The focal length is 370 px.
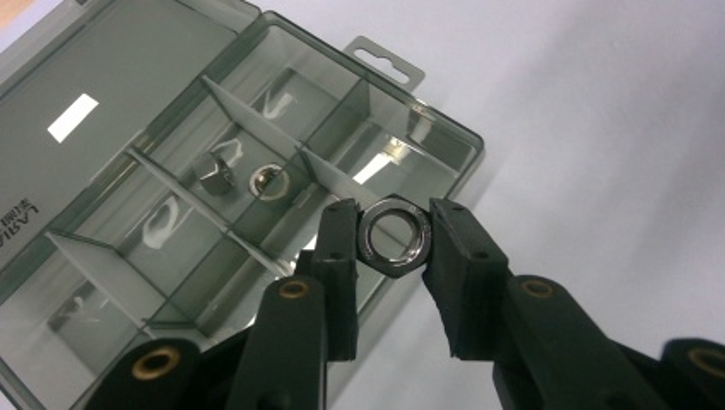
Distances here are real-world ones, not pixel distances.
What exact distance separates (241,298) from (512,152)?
0.524 ft

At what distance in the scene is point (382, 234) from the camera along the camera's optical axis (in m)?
0.186

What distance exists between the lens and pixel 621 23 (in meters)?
0.220

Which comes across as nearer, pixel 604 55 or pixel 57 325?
pixel 57 325

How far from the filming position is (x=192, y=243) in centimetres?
19.3

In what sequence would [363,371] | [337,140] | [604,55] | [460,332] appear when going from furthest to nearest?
[604,55], [337,140], [363,371], [460,332]

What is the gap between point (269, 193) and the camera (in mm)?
162

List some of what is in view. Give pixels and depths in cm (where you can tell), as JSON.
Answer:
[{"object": "open compartment box", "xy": [255, 135]}, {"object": "steel hex nut", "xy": [394, 234], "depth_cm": 18.2}, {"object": "washer", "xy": [267, 181]}]

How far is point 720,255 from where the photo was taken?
7.00 inches

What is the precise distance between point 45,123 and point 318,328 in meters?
0.254

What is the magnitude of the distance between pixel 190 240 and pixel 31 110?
0.135 meters

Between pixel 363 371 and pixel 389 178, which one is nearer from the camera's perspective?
pixel 363 371

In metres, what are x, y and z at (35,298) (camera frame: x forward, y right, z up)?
(0.190, -0.168, -0.049)

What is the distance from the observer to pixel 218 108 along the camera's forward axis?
0.705ft

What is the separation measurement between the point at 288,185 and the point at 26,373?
0.515 ft

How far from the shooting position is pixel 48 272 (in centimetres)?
19.3

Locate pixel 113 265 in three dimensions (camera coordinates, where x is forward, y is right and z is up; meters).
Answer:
(0.175, -0.118, -0.029)

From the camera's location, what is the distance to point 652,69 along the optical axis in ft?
0.687
